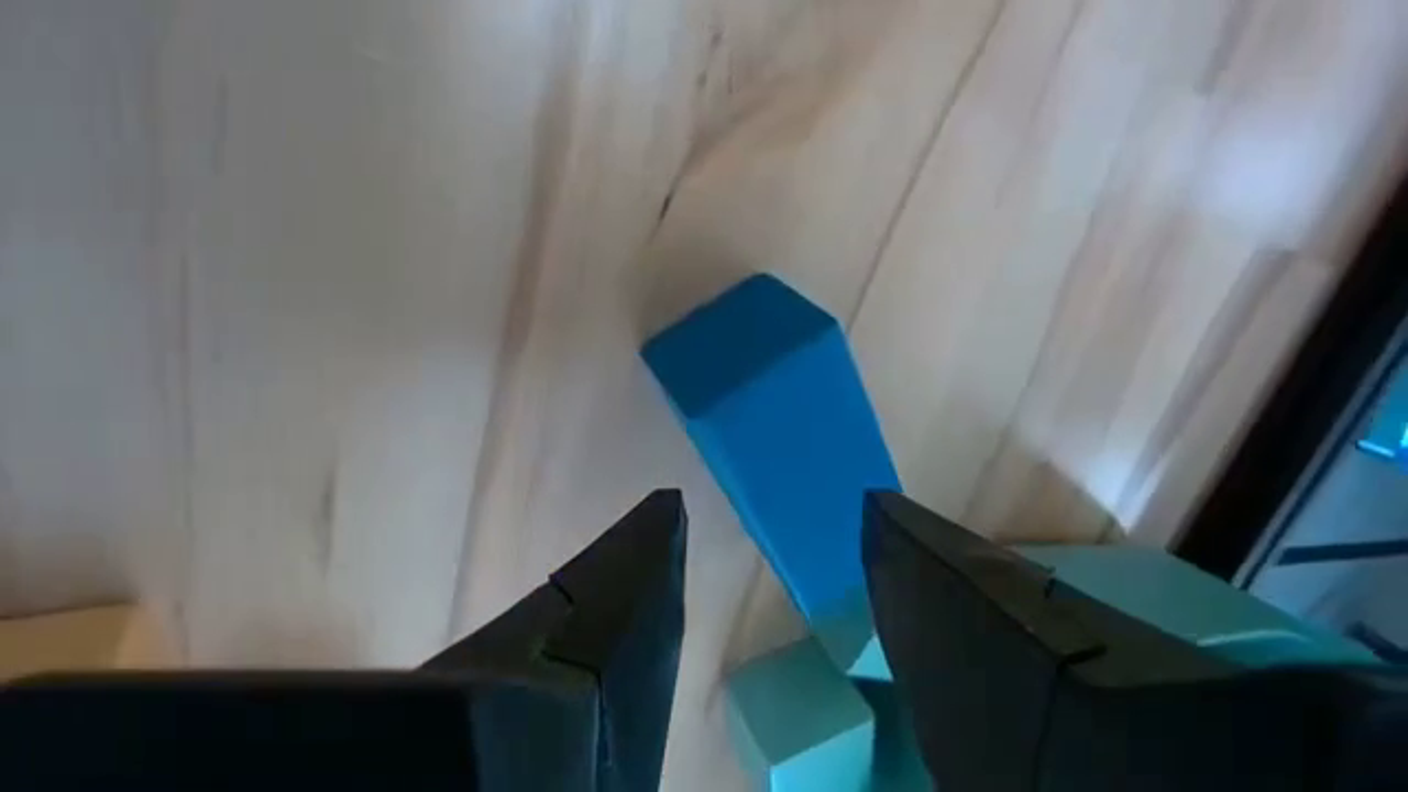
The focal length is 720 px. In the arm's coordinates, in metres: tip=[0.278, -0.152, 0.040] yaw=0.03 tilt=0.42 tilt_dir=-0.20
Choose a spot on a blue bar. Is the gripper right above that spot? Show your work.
Blue bar: pixel (784, 449)
Going straight down, the gripper lands at: (739, 474)
Gap right in the picture ≈ 0.008 m
Gap up in the picture ≈ 0.003 m
Picture right, in the arm's axes = (cos(yaw), sin(yaw)) = (cos(0.03), sin(0.03)) = (1.000, 0.030)
Picture up, in the arm's axes = (-sin(yaw), cos(yaw)) = (-0.030, 1.000)
Move = gap right × picture right + gap up × picture up = 0.008 × (1.000, 0.030) + 0.003 × (-0.030, 1.000) = (0.008, 0.003) m
Goal = tip + move = (0.278, -0.152) + (0.008, 0.003) = (0.286, -0.149) m
Length of the move = √(0.008² + 0.003²) = 0.009 m
Lined up (within 0.02 m)? 0.009 < 0.02, so yes
